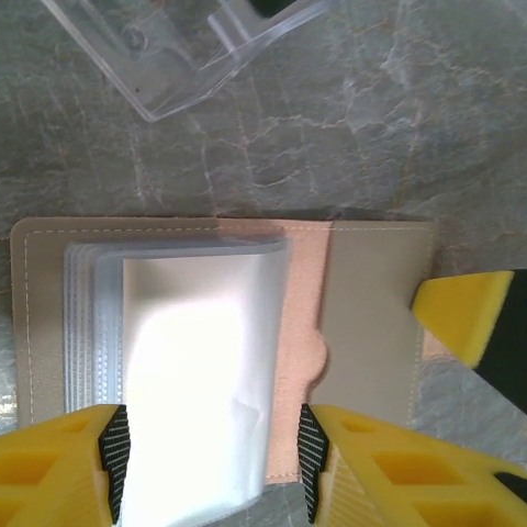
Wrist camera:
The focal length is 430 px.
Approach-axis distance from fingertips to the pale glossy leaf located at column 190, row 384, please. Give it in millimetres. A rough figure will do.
Approximately 35 millimeters.
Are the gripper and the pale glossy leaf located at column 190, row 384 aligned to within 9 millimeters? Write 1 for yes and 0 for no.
0
